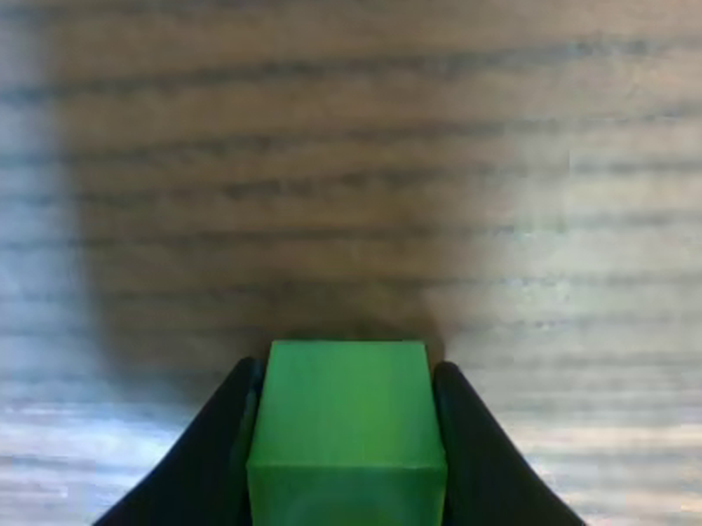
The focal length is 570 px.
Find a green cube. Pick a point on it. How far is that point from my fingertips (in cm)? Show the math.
Where the fingertips would meet: at (345, 393), depth: about 9.9 cm
Green cube: at (349, 464), depth: about 7.0 cm
Forward = object depth - fingertip depth = 7.0 - 9.9 = -2.9 cm
Right of the fingertips: about 0.0 cm
Down from the fingertips: about 0.0 cm
Total distance = sqrt(forward^2 + right^2 + down^2) = sqrt((-2.9)^2 + 0.0^2 + 0.0^2) = 2.9 cm
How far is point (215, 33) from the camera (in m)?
0.081
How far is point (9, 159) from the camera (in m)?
0.086
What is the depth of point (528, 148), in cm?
8.9
